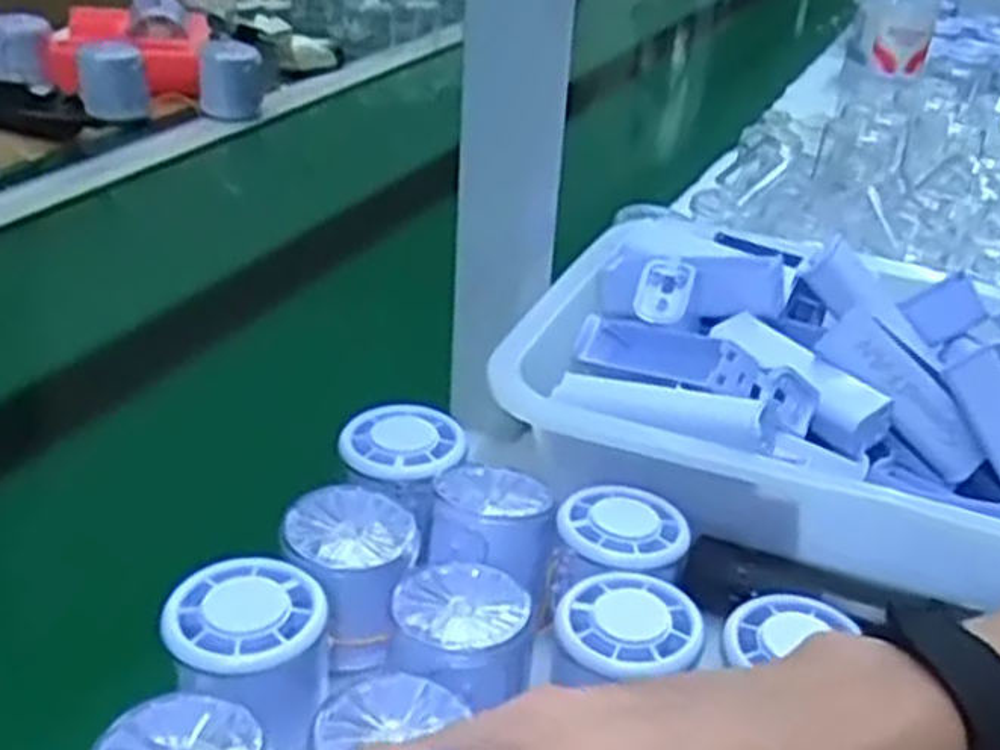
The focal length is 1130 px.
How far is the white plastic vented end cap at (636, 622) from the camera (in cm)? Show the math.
Edge pixels: (552, 629), (704, 629)
Real size ≈ 6.0 cm
Size in the image = 704 − 552 = 152 px
Depth = focal length × real size ÷ size in the image = 1130 × 6.0 ÷ 152 = 44.6 cm
